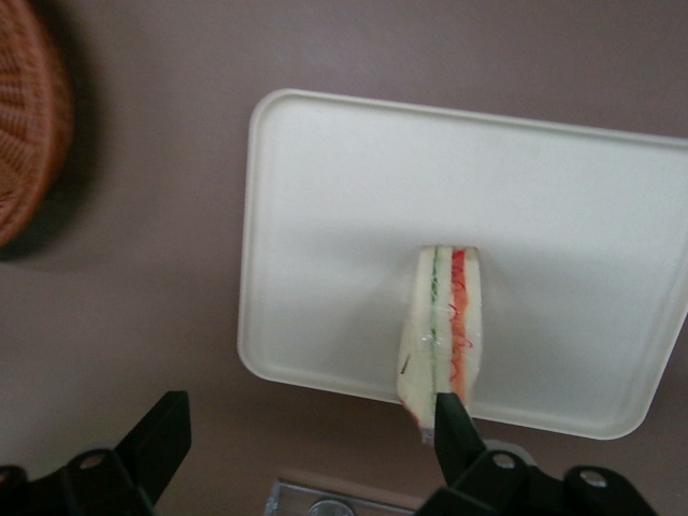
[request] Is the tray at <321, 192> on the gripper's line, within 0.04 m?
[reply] no
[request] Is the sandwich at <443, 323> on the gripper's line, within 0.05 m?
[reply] no
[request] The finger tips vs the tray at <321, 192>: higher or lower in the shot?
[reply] lower
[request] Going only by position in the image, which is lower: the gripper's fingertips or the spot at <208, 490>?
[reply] the spot at <208, 490>
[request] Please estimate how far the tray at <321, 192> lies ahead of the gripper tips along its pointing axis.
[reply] 0.210 m
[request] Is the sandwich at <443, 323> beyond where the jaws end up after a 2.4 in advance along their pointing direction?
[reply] yes
